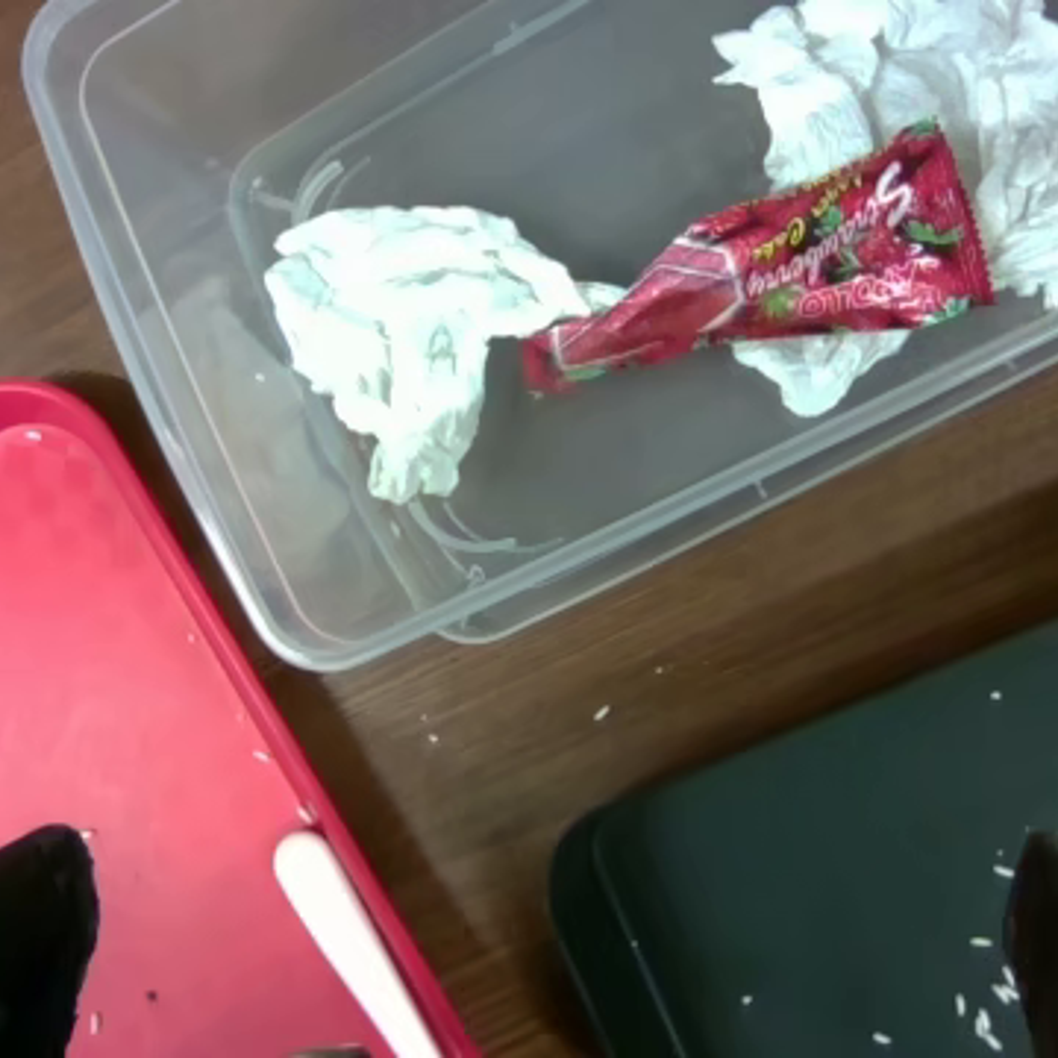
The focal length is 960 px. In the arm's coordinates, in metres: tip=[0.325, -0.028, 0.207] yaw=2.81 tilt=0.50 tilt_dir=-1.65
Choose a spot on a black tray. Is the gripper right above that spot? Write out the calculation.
Black tray: pixel (777, 891)
Spot straight below the gripper: (642, 670)
Gap right in the picture ≈ 0.043 m
Gap up in the picture ≈ -0.069 m
Picture right, in the arm's axes = (cos(yaw), sin(yaw)) = (cos(2.81), sin(2.81)) = (-0.946, 0.326)
Picture up, in the arm's axes = (-sin(yaw), cos(yaw)) = (-0.326, -0.946)
Move = gap right × picture right + gap up × picture up = 0.043 × (-0.946, 0.326) + (-0.069) × (-0.326, -0.946) = (-0.018, 0.079) m
Goal = tip + move = (0.325, -0.028) + (-0.018, 0.079) = (0.307, 0.051) m
Length of the move = √((-0.018)² + 0.079²) = 0.081 m
Lined up (within 0.02 m)? 0.081 ≥ 0.02, so no
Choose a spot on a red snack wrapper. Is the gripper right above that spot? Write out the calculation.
Red snack wrapper: pixel (841, 254)
Spot straight below the gripper: (642, 670)
Gap right in the picture ≈ 0.058 m
Gap up in the picture ≈ 0.123 m
Picture right, in the arm's axes = (cos(yaw), sin(yaw)) = (cos(2.81), sin(2.81)) = (-0.946, 0.326)
Picture up, in the arm's axes = (-sin(yaw), cos(yaw)) = (-0.326, -0.946)
Move = gap right × picture right + gap up × picture up = 0.058 × (-0.946, 0.326) + 0.123 × (-0.326, -0.946) = (-0.095, -0.097) m
Goal = tip + move = (0.325, -0.028) + (-0.095, -0.097) = (0.230, -0.125) m
Length of the move = √((-0.095)² + (-0.097)²) = 0.136 m
Lined up (within 0.02 m)? 0.136 ≥ 0.02, so no
